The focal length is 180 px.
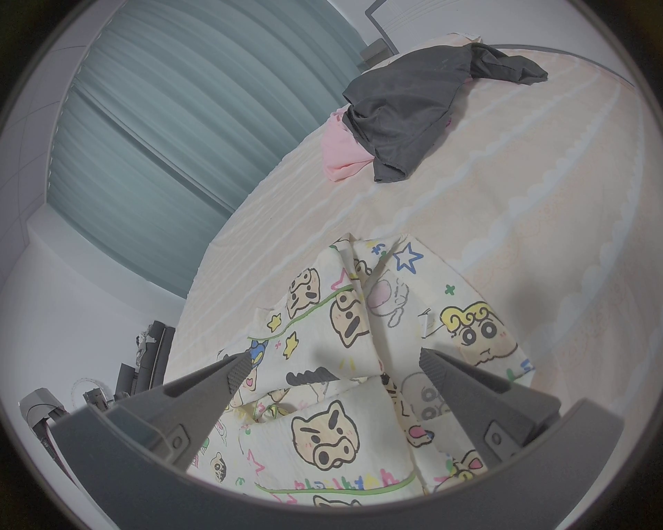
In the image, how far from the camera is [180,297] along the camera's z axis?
2.005 metres

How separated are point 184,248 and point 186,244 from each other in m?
0.073

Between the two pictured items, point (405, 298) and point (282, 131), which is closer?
point (405, 298)

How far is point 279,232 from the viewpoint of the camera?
0.355 meters

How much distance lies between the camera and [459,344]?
0.087 meters

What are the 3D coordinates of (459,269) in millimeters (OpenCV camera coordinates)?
(93, 3, 112)

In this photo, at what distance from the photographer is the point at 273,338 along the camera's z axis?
0.562ft

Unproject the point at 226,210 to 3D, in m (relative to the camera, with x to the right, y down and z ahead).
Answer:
(-0.928, -0.483, 1.419)

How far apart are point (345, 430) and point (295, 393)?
0.083 meters

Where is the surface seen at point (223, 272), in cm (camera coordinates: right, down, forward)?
(-34.0, 2.4, 51.9)

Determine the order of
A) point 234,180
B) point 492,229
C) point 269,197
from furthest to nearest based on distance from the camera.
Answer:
point 234,180, point 269,197, point 492,229

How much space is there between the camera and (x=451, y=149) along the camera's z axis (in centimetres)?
16.8

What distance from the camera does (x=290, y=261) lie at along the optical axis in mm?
268

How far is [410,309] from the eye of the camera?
119 mm

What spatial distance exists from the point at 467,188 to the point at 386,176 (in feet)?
0.342

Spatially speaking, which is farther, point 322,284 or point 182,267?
point 182,267

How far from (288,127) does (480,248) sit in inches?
57.86

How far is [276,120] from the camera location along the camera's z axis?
41.05 inches

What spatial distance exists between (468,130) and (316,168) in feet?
1.160

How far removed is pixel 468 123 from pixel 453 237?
202 mm

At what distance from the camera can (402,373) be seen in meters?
0.101

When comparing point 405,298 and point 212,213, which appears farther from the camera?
point 212,213

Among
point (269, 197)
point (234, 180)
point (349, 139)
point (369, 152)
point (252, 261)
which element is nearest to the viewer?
point (369, 152)
